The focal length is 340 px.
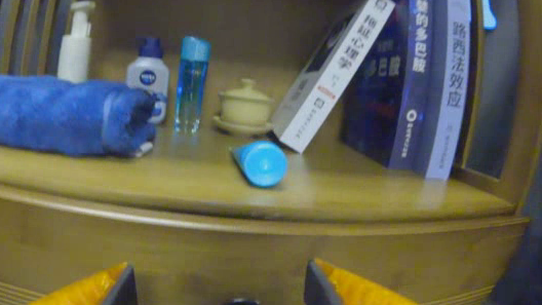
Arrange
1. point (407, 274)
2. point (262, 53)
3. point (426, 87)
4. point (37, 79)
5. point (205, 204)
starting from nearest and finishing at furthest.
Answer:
point (205, 204)
point (407, 274)
point (37, 79)
point (426, 87)
point (262, 53)

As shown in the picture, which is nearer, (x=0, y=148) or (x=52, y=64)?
(x=0, y=148)

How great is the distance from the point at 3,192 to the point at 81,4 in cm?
33.3

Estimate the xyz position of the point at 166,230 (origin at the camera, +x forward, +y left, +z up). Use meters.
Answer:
(0.178, 0.058, -0.051)

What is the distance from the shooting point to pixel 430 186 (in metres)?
0.32

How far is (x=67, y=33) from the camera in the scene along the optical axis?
1.233 ft

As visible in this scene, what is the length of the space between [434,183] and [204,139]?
274 millimetres

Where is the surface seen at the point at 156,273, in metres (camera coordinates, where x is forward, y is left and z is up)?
(0.182, 0.067, -0.085)

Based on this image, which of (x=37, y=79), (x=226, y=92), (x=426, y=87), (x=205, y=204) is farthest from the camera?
(x=226, y=92)

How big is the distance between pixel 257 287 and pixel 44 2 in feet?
1.44

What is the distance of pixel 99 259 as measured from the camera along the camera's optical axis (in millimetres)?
173

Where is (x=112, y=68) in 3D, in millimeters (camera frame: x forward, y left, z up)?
(476, 249, 154)

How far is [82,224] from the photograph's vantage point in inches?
6.57

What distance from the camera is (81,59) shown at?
1.238ft

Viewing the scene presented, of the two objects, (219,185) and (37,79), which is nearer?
(219,185)

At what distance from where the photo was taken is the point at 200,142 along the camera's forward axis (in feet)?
1.24

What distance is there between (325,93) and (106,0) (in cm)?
39.0

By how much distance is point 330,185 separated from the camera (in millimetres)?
277

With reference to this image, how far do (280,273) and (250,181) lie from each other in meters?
0.08

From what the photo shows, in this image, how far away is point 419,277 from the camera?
0.23 m

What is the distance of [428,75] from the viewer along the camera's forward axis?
0.36 metres

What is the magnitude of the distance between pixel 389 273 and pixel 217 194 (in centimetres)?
14.1

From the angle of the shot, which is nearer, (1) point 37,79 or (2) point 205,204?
(2) point 205,204
